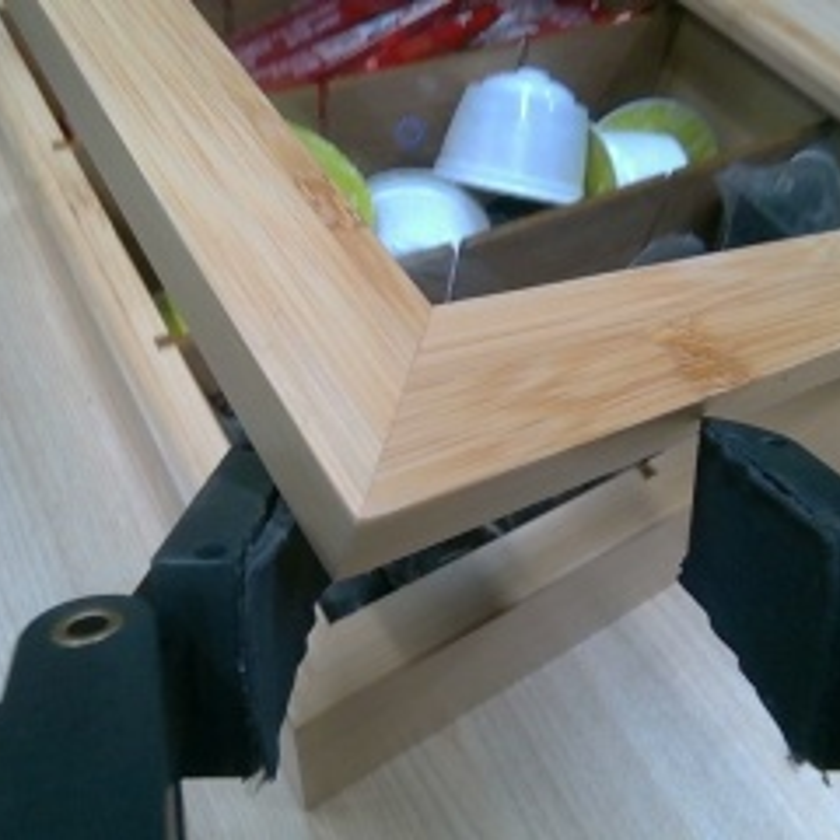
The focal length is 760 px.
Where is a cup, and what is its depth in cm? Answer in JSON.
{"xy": [519, 124], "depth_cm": 21.6}
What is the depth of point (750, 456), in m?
0.09
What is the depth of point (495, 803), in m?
0.18
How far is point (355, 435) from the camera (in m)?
0.08
